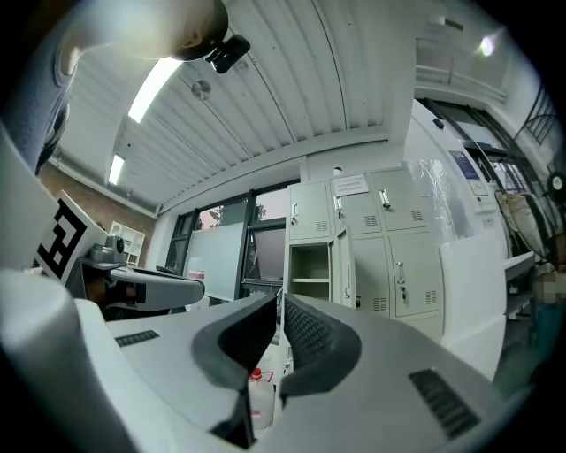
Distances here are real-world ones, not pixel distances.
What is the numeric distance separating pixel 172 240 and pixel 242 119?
3405 mm

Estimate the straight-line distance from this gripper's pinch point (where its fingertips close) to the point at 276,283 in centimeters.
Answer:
151.8

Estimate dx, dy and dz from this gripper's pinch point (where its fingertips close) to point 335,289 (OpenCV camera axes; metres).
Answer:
(0.276, 0.253, 0.496)

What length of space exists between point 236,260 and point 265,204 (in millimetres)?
993

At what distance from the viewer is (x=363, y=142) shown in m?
1.35

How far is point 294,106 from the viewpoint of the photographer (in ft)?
4.03

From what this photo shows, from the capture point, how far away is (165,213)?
10.594 feet

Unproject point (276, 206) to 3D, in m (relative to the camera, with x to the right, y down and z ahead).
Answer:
(-0.075, -0.330, 2.045)

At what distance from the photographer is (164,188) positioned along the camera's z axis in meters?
2.59

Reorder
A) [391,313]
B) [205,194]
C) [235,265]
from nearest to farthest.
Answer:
[391,313]
[235,265]
[205,194]

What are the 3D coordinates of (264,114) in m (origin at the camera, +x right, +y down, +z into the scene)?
(-0.198, -1.375, 1.331)

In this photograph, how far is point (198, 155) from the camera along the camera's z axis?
1.85 metres

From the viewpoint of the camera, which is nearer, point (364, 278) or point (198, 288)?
point (198, 288)

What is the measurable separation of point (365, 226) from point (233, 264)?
6.040ft

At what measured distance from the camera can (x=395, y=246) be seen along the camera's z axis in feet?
1.89

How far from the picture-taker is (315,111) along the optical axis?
4.163 ft

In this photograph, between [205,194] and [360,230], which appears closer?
[360,230]

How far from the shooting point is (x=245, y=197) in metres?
2.37

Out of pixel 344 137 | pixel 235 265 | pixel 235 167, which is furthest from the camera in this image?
pixel 235 167

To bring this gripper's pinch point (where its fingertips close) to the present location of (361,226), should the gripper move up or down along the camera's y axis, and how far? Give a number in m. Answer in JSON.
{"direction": "up", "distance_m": 0.064}

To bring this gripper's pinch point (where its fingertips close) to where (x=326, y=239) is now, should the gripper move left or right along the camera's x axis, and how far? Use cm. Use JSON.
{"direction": "right", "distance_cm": 27.3}

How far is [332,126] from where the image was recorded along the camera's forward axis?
1.43 m

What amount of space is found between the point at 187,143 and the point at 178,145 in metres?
0.18

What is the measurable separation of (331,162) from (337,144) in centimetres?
27.6

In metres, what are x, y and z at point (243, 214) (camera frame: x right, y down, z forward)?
(-0.646, -0.230, 2.243)

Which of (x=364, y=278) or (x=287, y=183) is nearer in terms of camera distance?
(x=364, y=278)

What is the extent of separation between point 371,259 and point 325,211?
38.8 centimetres
